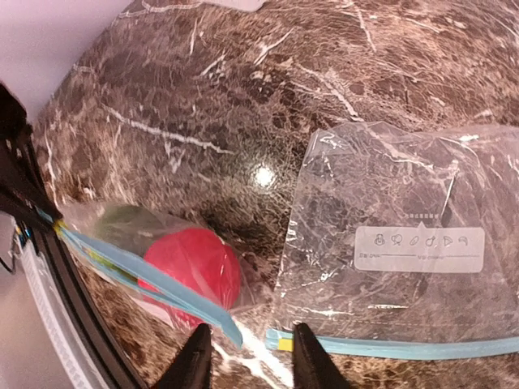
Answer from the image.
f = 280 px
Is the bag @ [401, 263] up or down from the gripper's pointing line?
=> down
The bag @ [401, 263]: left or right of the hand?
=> right
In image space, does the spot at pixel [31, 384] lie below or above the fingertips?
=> below
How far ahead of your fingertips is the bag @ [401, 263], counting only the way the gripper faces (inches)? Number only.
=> 3.3
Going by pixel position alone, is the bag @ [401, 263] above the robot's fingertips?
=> yes
